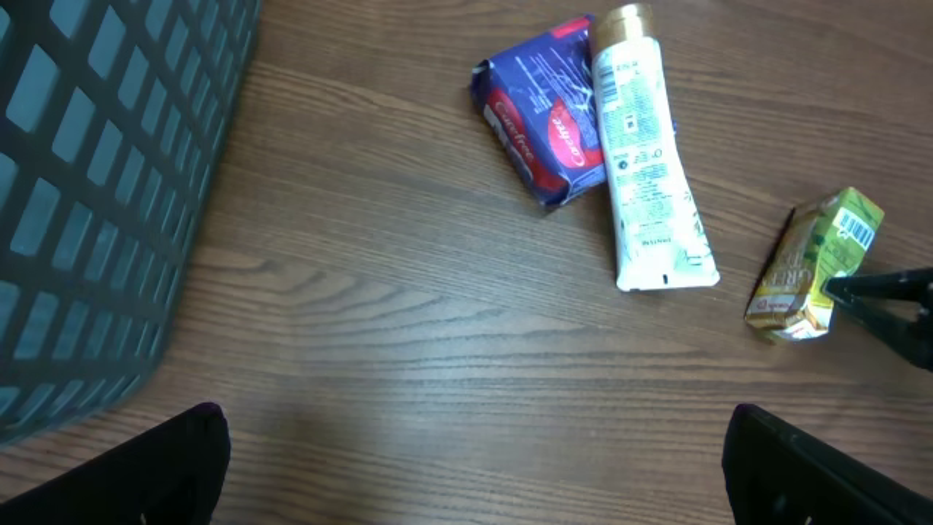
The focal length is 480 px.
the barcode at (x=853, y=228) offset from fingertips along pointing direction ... 29.0 centimeters.
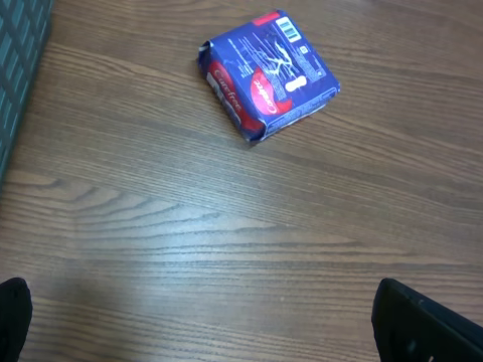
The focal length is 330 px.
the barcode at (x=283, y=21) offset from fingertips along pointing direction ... 35.8 centimeters.
